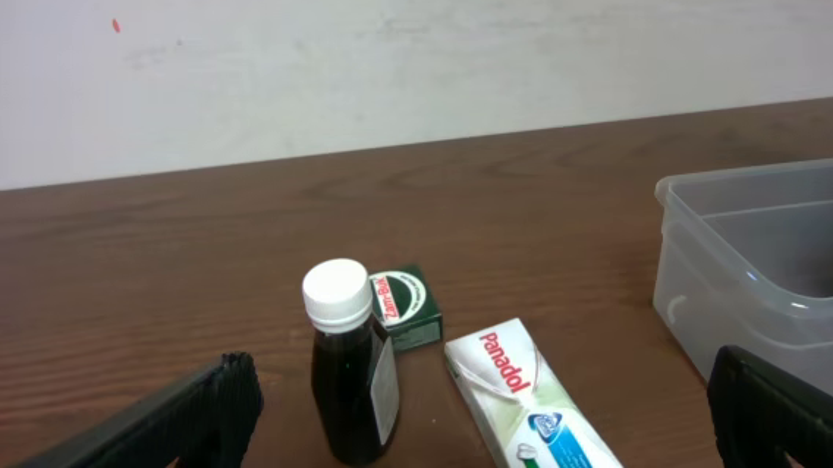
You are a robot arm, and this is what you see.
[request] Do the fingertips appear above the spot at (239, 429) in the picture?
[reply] Yes
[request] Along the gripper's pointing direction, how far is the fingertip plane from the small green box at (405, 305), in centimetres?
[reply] 18.7 centimetres
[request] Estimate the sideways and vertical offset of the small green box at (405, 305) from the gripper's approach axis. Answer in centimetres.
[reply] 4.5 centimetres left and 12.9 centimetres down
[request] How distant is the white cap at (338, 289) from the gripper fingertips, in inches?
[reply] 4.9 inches
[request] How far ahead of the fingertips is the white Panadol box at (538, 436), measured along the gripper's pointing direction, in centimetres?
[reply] 8.7 centimetres
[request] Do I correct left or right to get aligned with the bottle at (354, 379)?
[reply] Left
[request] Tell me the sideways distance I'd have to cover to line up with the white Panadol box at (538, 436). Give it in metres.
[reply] 0.032 metres right
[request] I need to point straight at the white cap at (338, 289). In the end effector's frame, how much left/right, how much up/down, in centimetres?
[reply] 5.8 centimetres left and 5.1 centimetres down
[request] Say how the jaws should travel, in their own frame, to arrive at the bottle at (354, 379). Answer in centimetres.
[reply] 5.4 centimetres left, 9.6 centimetres down and 9.1 centimetres forward
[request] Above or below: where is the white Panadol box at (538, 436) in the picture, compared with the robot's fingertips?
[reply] Below
